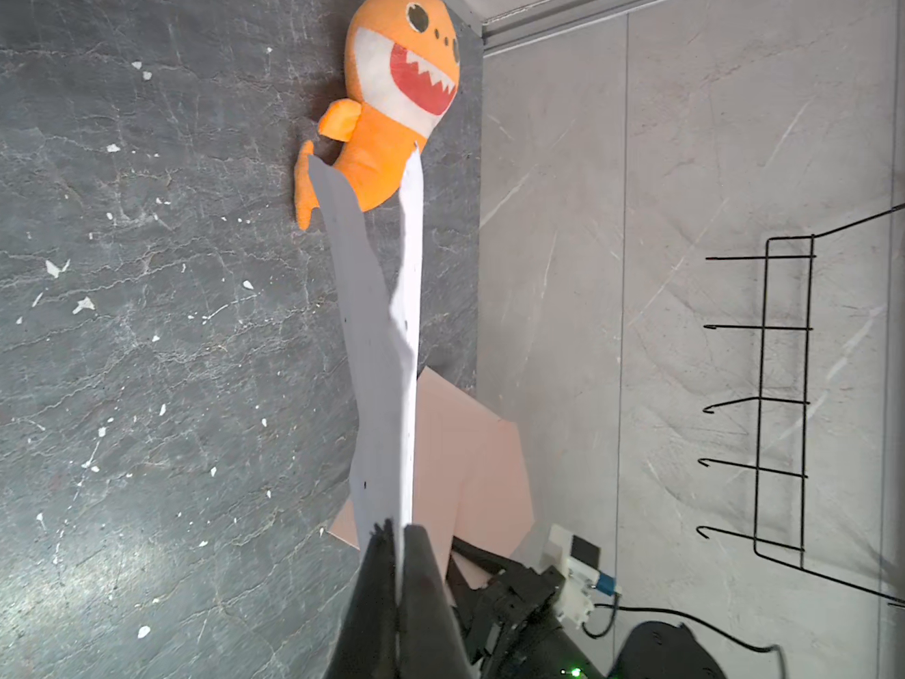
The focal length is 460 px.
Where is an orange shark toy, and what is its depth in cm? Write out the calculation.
Pixel: (401, 46)
Edge pixels: (346, 72), (449, 105)
Size in pixels = √((449 − 346)² + (105 − 72)²) = 108 px
Actual size ≈ 9.6 cm
Depth = focal length × actual size / size in pixels = 460 × 9.6 / 108 = 40.9 cm
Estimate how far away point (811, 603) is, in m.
0.511
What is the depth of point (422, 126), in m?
0.417
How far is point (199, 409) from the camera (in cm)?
32.8
